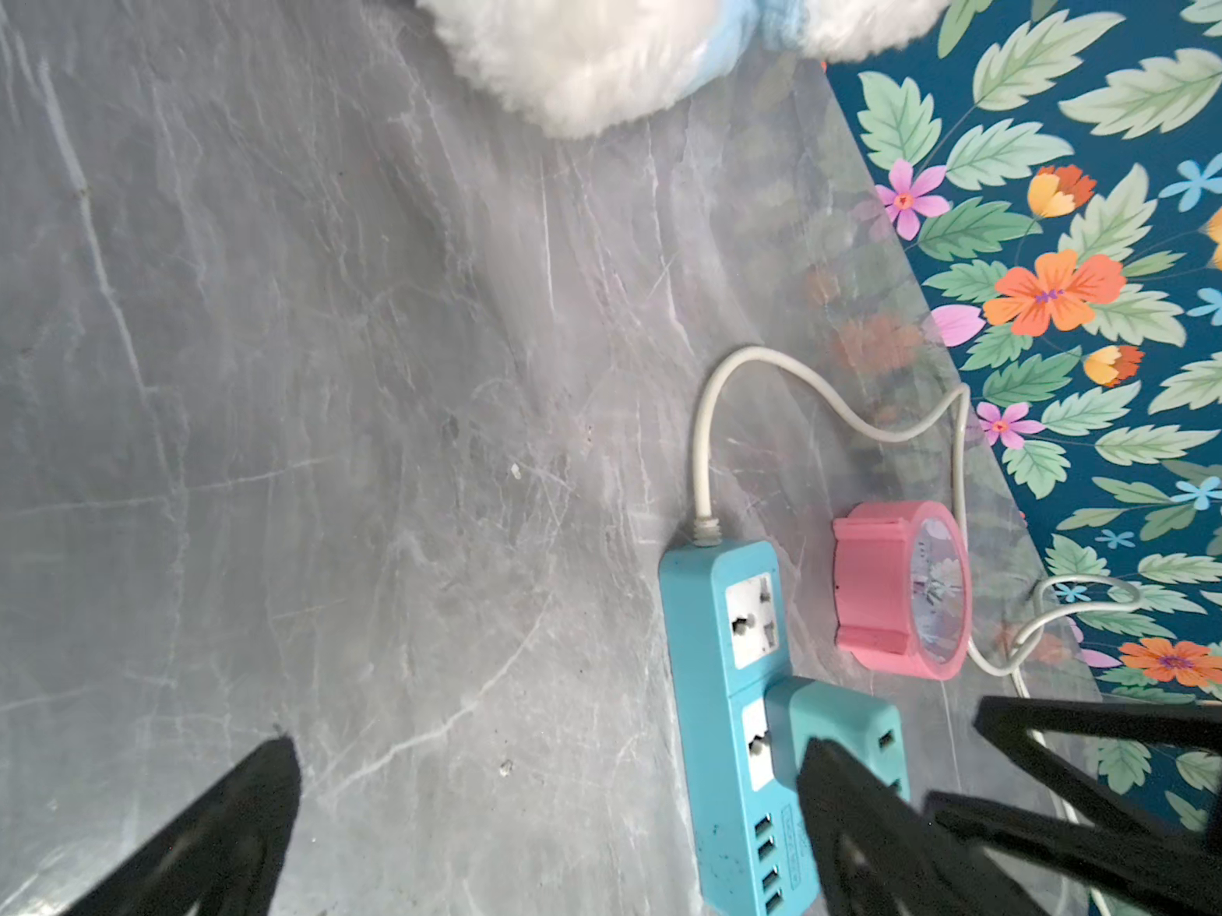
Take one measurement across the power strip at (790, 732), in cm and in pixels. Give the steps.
True size ~ 8.9 cm
Endpoints: (682, 747), (898, 718)
Size in pixels = sqrt((898 - 682)**2 + (747 - 718)**2) = 218 px
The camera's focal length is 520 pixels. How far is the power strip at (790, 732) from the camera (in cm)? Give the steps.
Depth = focal length * true size / size in pixels = 520 * 8.9 / 218 = 21.2 cm
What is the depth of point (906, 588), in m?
0.30
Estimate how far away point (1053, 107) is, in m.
0.36
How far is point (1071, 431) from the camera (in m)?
0.48
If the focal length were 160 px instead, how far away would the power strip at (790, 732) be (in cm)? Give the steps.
Depth = focal length * true size / size in pixels = 160 * 8.9 / 218 = 6.5 cm
